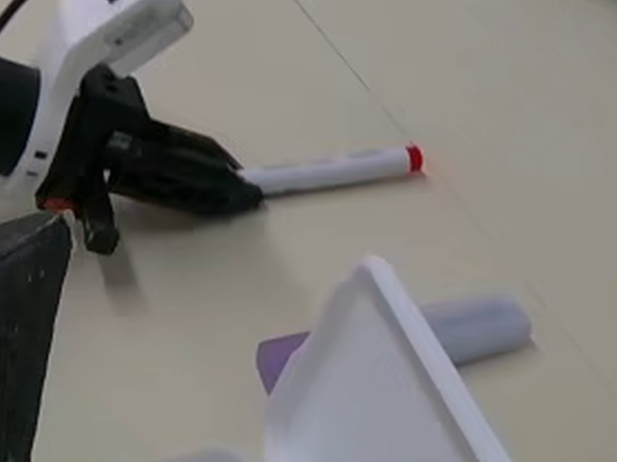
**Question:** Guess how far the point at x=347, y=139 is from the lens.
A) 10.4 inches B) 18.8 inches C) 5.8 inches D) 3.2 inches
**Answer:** B) 18.8 inches

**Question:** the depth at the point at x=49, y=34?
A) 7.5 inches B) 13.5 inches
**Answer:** B) 13.5 inches

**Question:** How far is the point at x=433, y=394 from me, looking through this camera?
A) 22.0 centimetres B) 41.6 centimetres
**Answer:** A) 22.0 centimetres

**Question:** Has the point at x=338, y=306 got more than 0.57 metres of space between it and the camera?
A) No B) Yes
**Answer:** A) No

